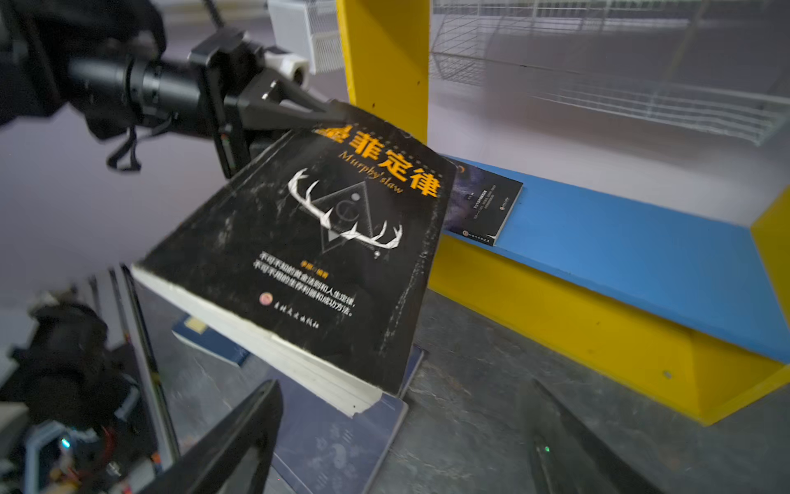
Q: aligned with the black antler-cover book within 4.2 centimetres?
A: no
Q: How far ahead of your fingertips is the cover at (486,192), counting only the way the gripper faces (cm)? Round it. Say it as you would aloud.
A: thirty-five centimetres
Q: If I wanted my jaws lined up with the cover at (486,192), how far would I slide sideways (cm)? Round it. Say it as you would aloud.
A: right fourteen centimetres
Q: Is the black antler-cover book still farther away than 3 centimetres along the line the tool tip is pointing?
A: yes
